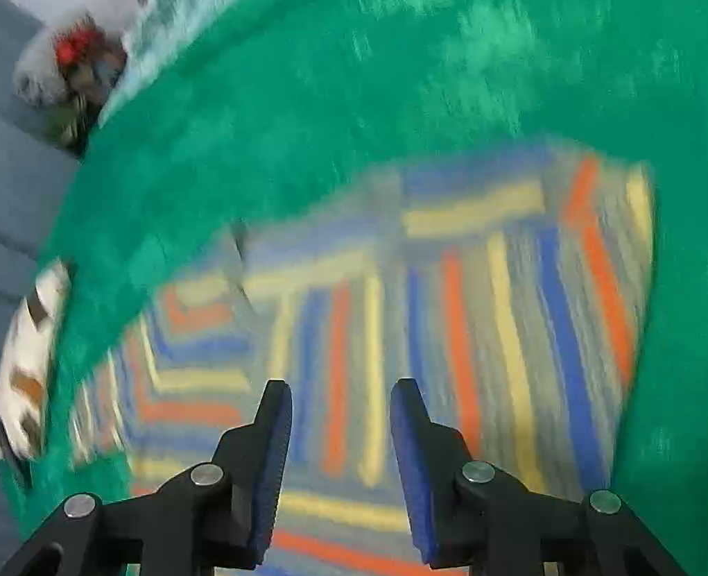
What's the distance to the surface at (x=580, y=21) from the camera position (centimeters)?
approximately 21.7 cm

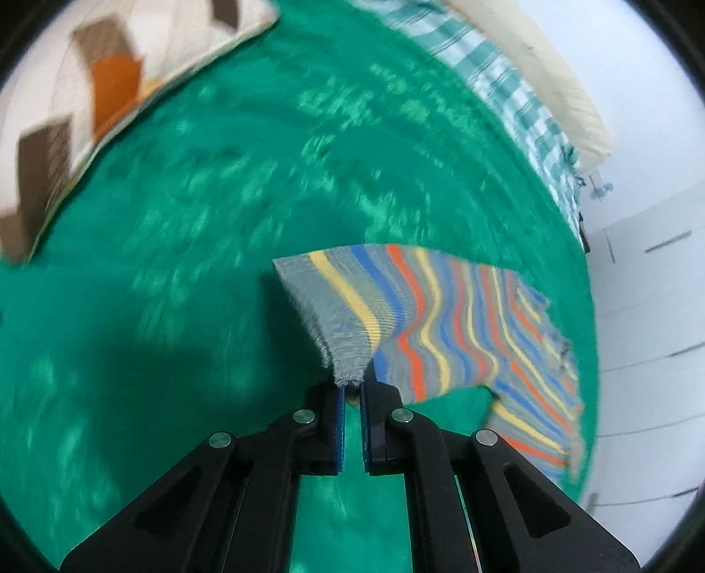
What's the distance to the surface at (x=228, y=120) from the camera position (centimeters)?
approximately 16.0 cm

